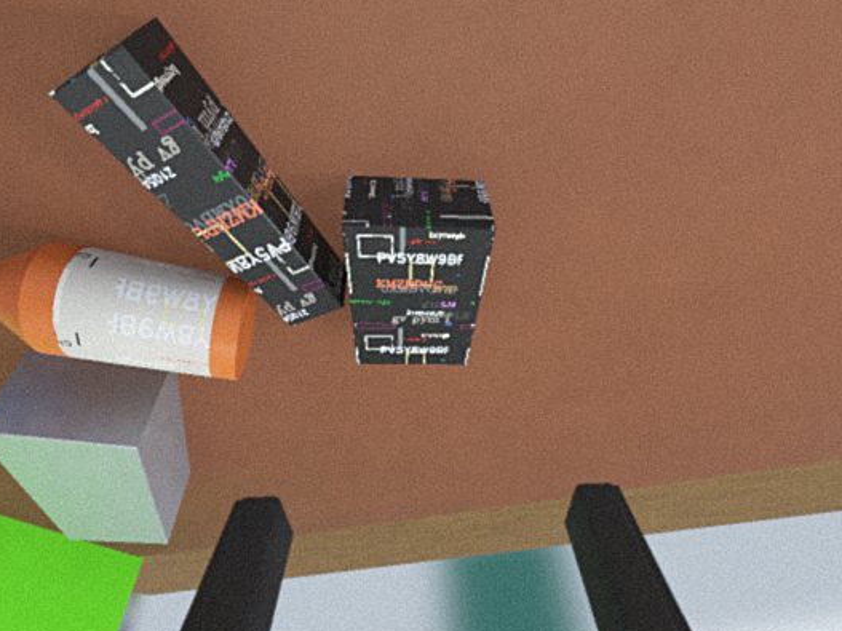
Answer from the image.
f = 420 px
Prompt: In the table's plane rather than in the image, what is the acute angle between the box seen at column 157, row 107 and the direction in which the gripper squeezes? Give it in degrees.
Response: 67°

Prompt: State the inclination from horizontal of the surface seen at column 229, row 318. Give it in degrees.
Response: 59°

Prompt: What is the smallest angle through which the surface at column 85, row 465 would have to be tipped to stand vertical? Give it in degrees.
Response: 90°

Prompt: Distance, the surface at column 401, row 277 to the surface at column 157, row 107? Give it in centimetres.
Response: 13 cm

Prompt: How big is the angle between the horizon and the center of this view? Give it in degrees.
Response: 45°

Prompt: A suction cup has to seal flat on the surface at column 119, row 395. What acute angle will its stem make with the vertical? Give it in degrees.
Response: 90°

